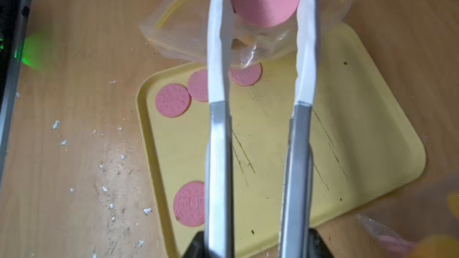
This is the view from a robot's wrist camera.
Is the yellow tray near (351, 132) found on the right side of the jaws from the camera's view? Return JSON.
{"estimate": true}

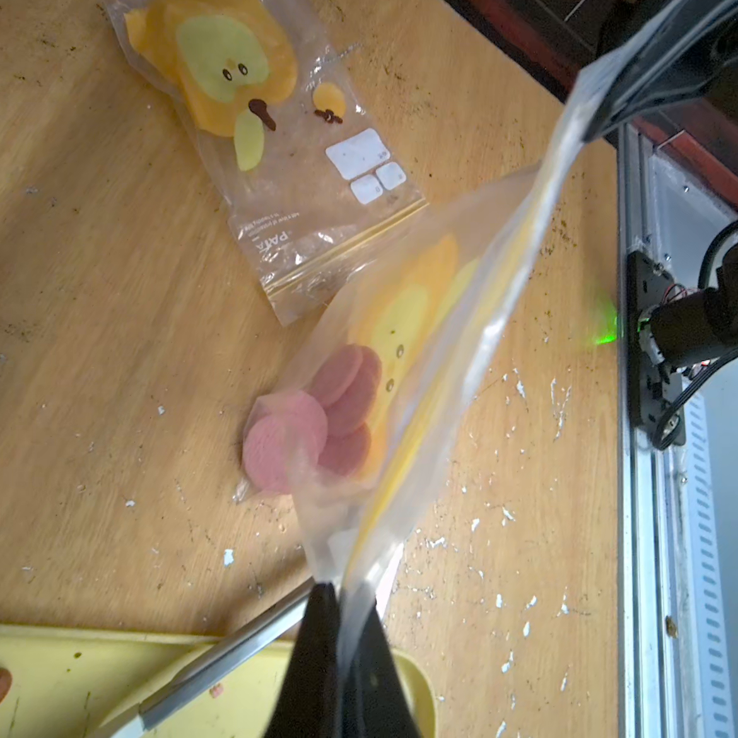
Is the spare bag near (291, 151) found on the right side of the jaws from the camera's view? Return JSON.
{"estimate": false}

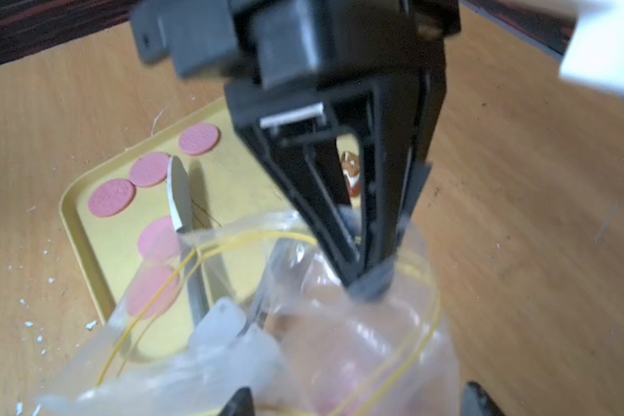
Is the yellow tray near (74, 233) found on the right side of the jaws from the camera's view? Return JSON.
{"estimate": false}

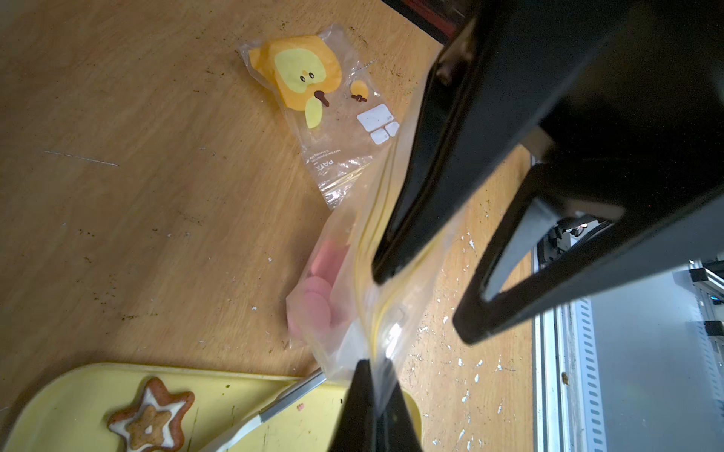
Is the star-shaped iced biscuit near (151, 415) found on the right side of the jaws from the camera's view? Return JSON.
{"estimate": false}

